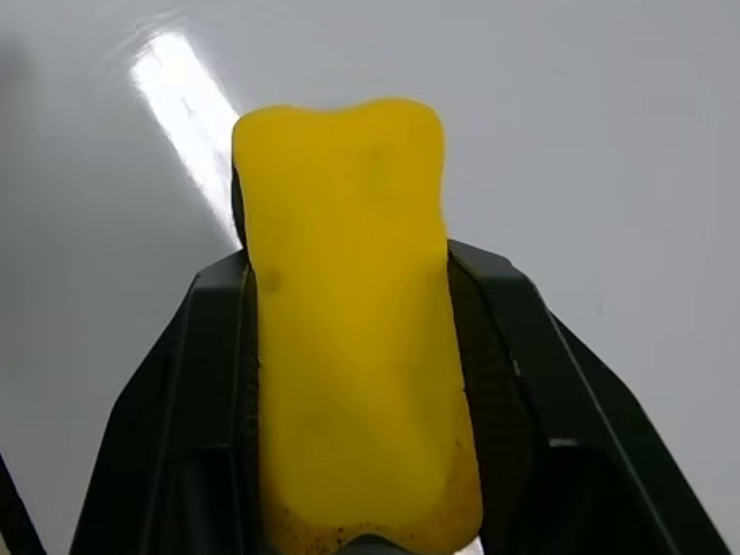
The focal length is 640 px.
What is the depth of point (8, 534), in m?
0.107
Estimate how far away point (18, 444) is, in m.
0.112
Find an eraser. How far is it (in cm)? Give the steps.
Location: (347, 279)
Edge pixels: (340, 108), (373, 536)
Apparent size = sqrt((373 - 340)^2 + (536 - 108)^2) = 429 px
Real size ≈ 6.1 cm
Depth = focal length * real size / apparent size = 640 * 6.1 / 429 = 9.1 cm
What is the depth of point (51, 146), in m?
0.138
